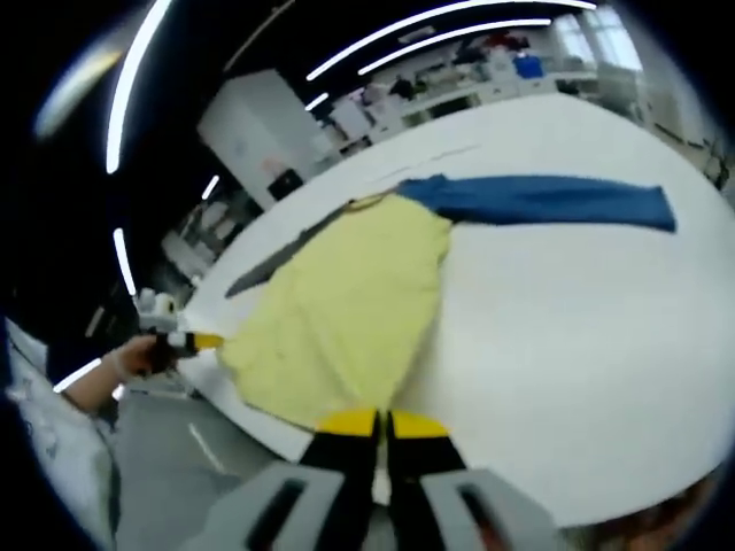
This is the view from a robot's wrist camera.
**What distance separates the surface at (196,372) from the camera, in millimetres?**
about 423 millimeters

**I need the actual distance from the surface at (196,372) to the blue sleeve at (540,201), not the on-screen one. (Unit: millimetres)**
about 700 millimeters

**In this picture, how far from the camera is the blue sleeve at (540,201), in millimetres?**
about 211 millimeters

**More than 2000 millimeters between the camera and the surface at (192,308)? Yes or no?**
no

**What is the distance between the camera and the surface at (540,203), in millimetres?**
about 210 millimeters

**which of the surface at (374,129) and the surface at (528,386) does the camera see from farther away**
the surface at (374,129)

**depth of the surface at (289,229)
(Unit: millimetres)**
about 694 millimeters

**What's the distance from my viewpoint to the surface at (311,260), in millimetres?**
about 405 millimeters

